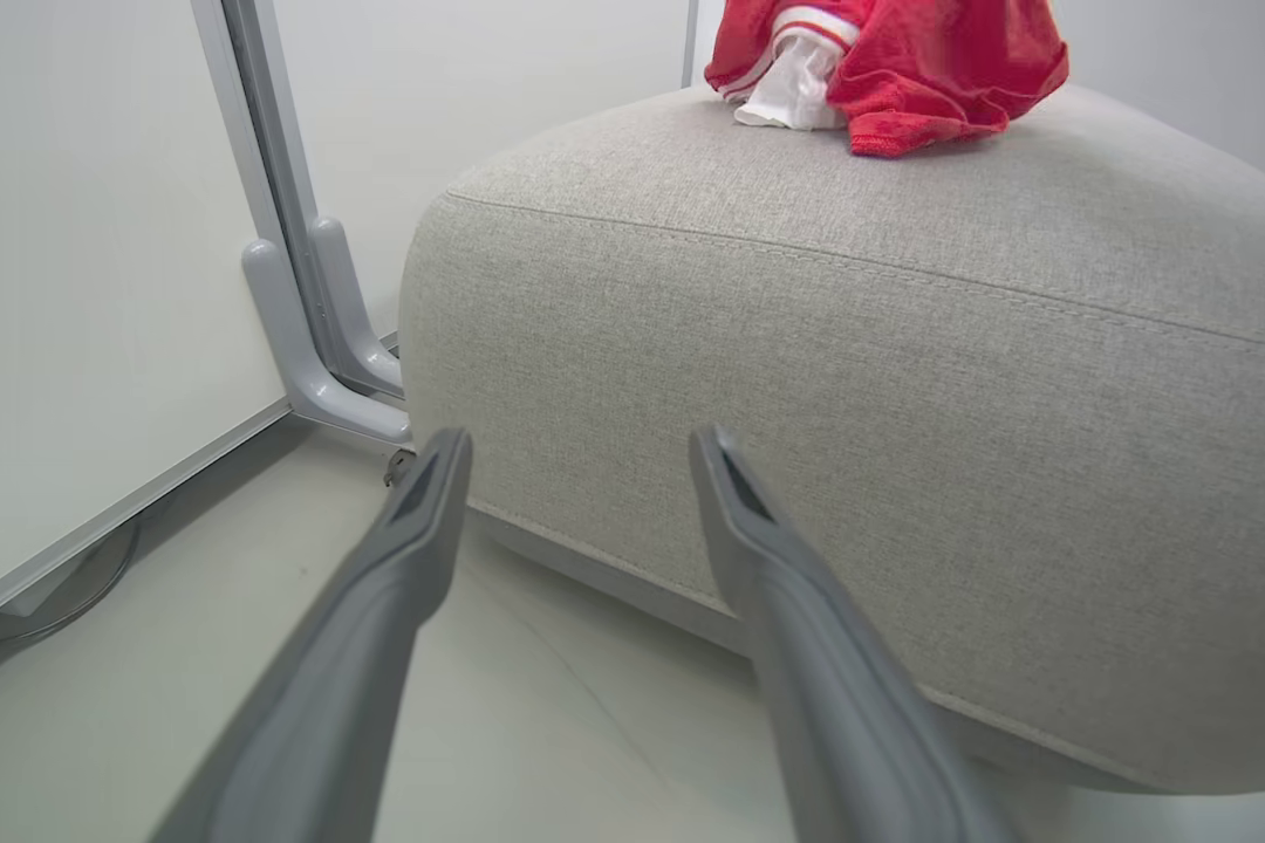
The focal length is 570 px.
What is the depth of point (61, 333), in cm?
40.5
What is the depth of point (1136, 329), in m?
0.208
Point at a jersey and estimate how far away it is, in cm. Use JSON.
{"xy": [901, 70], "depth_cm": 28.7}
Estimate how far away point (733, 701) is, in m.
0.424
